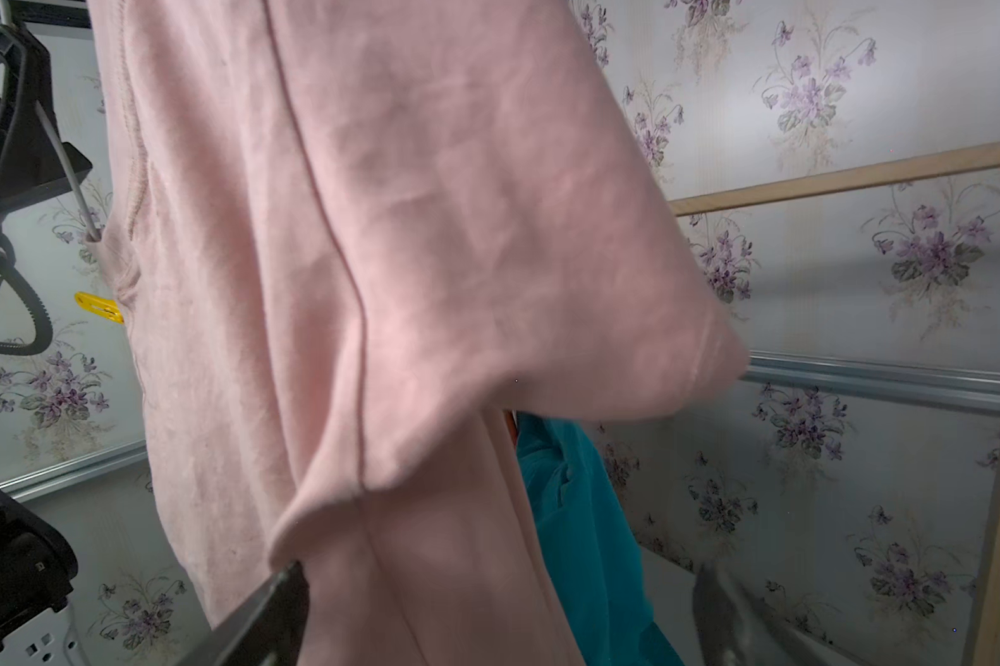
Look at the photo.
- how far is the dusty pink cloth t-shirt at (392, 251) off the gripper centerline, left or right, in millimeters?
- 19 millimeters left to line up with the dusty pink cloth t-shirt at (392, 251).
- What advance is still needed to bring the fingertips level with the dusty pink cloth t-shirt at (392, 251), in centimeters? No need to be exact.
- 1 centimeter forward.
